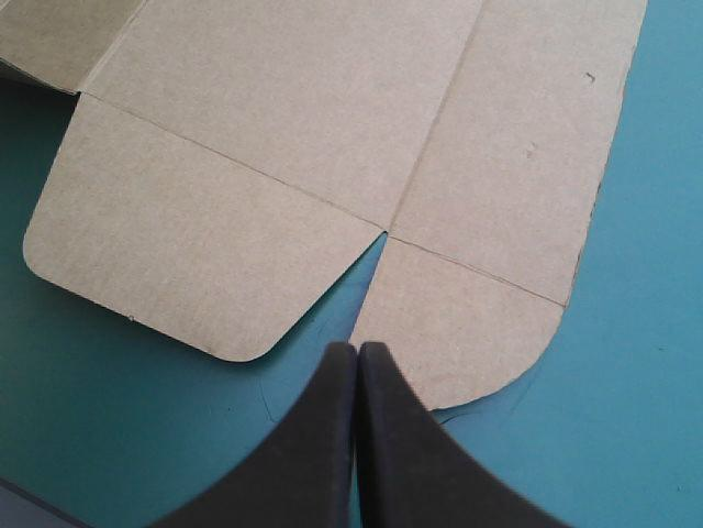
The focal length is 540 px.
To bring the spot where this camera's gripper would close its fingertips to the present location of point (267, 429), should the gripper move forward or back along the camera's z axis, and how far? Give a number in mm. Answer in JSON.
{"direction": "forward", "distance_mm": 130}

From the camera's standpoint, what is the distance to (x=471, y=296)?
27.7 centimetres

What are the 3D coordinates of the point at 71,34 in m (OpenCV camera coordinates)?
(-0.163, -0.120, 0.322)

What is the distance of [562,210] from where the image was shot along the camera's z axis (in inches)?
11.74

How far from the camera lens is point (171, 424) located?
0.826ft

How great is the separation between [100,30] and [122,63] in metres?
0.028

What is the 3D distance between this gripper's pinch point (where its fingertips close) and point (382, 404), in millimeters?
32

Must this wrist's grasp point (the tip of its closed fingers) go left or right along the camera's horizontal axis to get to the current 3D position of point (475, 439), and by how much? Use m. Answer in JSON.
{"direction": "right", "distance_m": 0.057}

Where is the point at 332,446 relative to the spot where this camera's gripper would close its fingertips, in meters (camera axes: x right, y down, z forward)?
(-0.004, -0.002, -0.044)

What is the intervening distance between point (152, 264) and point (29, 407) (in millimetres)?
83

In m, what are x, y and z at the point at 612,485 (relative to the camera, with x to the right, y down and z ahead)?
(0.119, 0.113, 0.250)

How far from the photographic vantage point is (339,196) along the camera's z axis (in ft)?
0.964

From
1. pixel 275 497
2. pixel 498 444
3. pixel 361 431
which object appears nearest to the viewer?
pixel 275 497

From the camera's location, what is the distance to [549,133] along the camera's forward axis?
31.6 centimetres

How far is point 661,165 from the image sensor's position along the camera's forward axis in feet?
1.030

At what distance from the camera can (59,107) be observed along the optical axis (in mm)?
312

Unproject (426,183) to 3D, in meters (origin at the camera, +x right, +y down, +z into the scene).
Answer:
(0.042, -0.031, 0.300)

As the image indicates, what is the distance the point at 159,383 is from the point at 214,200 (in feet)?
0.312

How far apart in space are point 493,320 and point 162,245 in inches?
6.76

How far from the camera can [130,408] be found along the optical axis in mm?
253

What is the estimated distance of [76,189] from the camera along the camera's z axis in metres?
0.284

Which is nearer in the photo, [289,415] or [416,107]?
[289,415]

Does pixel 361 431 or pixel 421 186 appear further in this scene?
pixel 421 186

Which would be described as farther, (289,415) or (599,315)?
(599,315)

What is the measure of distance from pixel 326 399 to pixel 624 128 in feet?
0.977

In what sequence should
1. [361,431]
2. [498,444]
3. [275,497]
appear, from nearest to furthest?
[275,497] → [361,431] → [498,444]

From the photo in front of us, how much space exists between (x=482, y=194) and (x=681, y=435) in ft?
0.492
